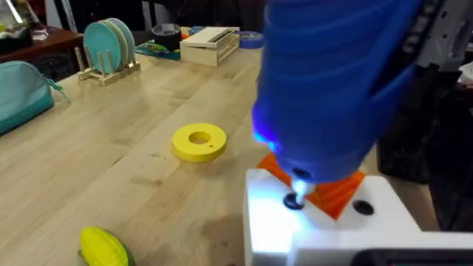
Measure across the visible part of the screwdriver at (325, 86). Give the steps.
Real size ≈ 5.0 cm
Edges: (259, 78), (400, 96)
Apparent size = √((400 - 259)² + (96 - 78)²) = 142 px
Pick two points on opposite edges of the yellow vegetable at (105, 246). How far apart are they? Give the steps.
Real size ≈ 4.9 cm
Edges: (80, 246), (126, 246)
Apparent size = 126 - 80 = 46 px
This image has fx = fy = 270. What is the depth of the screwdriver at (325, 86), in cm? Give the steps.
Depth = focal length · real size / apparent size = 270 · 5.0 / 142 = 9.5 cm
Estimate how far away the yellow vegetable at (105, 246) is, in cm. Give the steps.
Depth = focal length · real size / apparent size = 270 · 4.9 / 46 = 28.8 cm
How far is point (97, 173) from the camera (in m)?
0.40
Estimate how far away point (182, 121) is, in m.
0.52
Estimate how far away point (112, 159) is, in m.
0.43
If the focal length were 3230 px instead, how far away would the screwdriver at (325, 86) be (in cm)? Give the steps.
Depth = focal length · real size / apparent size = 3230 · 5.0 / 142 = 113.7 cm
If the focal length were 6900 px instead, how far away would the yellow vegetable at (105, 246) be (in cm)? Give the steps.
Depth = focal length · real size / apparent size = 6900 · 4.9 / 46 = 735.0 cm
